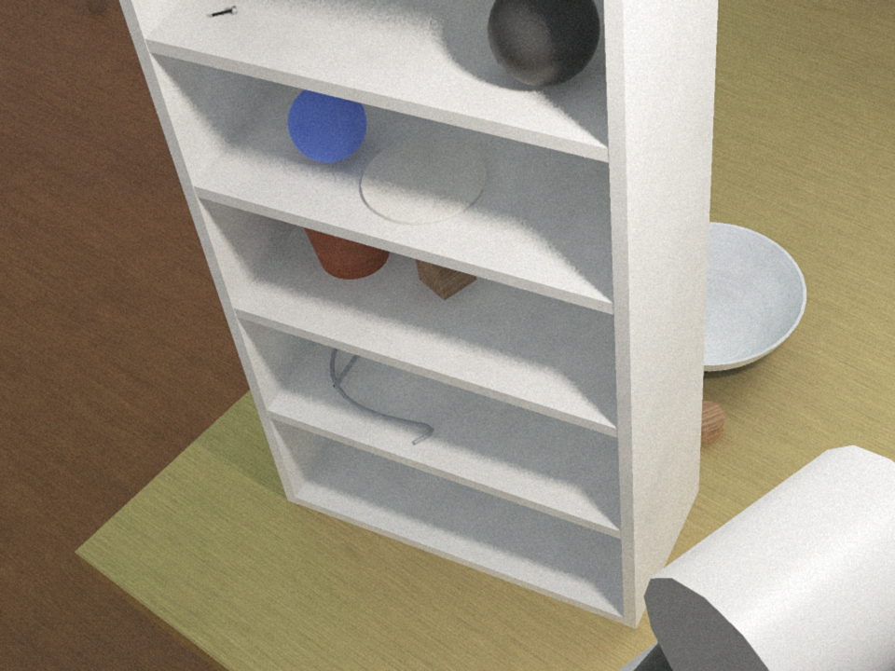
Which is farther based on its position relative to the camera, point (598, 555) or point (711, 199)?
point (711, 199)

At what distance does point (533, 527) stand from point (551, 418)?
0.444ft

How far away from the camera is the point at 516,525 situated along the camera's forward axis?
1278 millimetres

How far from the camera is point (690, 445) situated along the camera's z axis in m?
1.202

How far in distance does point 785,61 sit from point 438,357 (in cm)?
81.2

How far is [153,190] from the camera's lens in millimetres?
3064

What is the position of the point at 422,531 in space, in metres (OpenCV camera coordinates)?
(-0.022, 0.178, 1.284)

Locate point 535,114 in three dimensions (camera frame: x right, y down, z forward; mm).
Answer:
(52, -131, 839)

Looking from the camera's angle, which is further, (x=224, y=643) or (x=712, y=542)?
(x=224, y=643)

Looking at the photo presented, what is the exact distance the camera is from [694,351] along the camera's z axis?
1.114m

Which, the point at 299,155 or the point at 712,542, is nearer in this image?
the point at 712,542

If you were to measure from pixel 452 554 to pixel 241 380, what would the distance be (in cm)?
146.6

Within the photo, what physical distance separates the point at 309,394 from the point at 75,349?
165.5 centimetres

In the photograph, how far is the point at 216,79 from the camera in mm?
1021

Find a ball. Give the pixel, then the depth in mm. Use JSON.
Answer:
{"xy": [326, 126], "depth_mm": 990}

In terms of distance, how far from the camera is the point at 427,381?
4.031 ft

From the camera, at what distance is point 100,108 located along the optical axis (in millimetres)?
3276

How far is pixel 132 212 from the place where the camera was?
3023 millimetres
